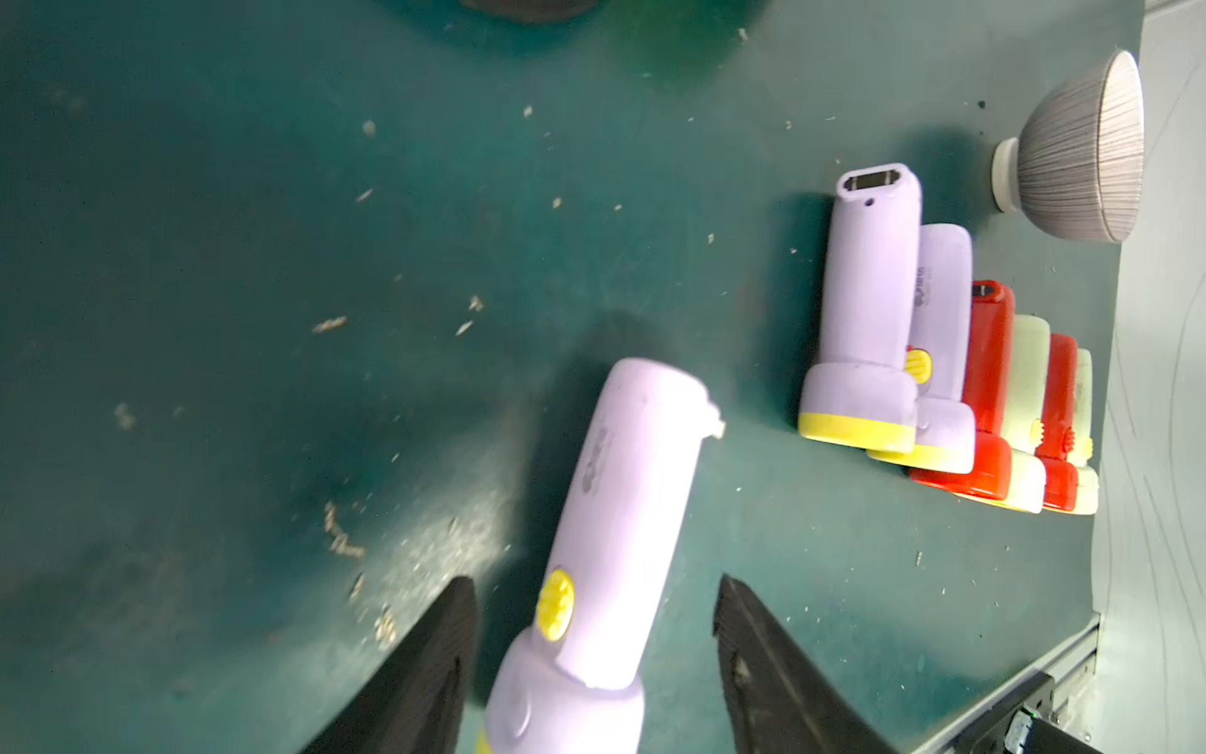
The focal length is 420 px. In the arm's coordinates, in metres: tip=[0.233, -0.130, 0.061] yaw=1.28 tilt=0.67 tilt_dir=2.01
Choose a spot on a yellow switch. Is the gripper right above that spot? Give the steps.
Yellow switch: at (554, 604)
Going straight down, the gripper lands at: (517, 522)
Gap right in the picture: about 0.002 m
Gap up in the picture: about -0.015 m
Picture right, in the arm's axes = (cos(yaw), sin(yaw)) = (cos(1.28), sin(1.28)) = (0.287, 0.958)
Picture up, in the arm's axes = (-sin(yaw), cos(yaw)) = (-0.958, 0.287)
Move = gap right * picture right + gap up * picture up = 0.002 * (0.287, 0.958) + (-0.015) * (-0.958, 0.287) = (0.015, -0.002) m
Target = tip + move = (0.233, -0.130) + (0.015, -0.002) = (0.248, -0.132) m
Distance to move = sqrt(0.015^2 + (-0.002)^2) = 0.015 m
Lined up (within 0.02 m)? 0.015 < 0.02, so yes
